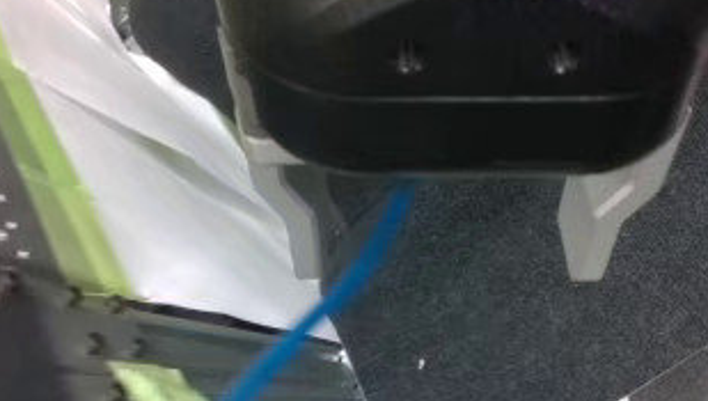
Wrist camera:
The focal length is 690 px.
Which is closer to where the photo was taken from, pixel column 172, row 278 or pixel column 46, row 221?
Pixel column 46, row 221.
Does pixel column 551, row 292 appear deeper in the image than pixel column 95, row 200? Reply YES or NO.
YES.
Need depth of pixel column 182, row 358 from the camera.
41.8 cm.
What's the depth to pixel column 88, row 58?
68.7 cm.
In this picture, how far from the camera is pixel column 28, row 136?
44.9 cm.
